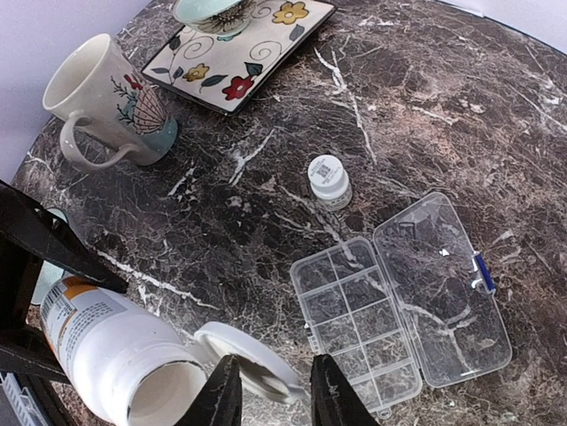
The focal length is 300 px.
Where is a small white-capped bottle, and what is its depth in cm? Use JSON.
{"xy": [331, 188], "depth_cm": 21.0}
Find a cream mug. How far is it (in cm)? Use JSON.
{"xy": [95, 92], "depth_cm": 21.4}
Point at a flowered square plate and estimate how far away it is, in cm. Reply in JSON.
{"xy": [215, 71], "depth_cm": 34.0}
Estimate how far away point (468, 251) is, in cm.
20.7
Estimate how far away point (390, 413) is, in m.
0.184
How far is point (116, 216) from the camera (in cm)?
32.2
